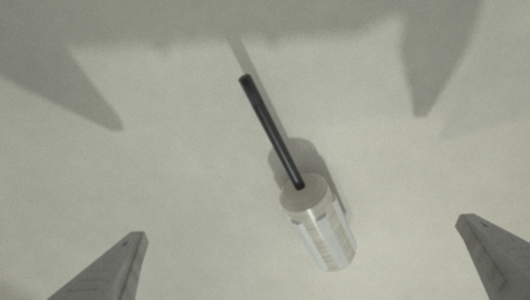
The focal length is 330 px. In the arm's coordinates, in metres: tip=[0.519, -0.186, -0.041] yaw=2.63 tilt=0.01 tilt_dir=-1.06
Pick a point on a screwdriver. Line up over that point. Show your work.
Screwdriver: at (307, 199)
Where the gripper would land: (297, 201)
Error right in the picture: about 0.004 m
Error up in the picture: about 0.001 m
Picture right, in the arm's axes = (cos(yaw), sin(yaw)) = (cos(2.63), sin(2.63)) = (-0.872, 0.490)
Picture up, in the arm's axes = (-sin(yaw), cos(yaw)) = (-0.490, -0.872)
Move = error right * picture right + error up * picture up = 0.004 * (-0.872, 0.490) + 0.001 * (-0.490, -0.872) = (-0.004, 0.001) m
Goal = tip + move = (0.519, -0.186) + (-0.004, 0.001) = (0.515, -0.185) m
Distance to move = sqrt((-0.004)^2 + 0.001^2) = 0.004 m
Lined up already (within 0.02 m)? 0.004 < 0.02, so yes
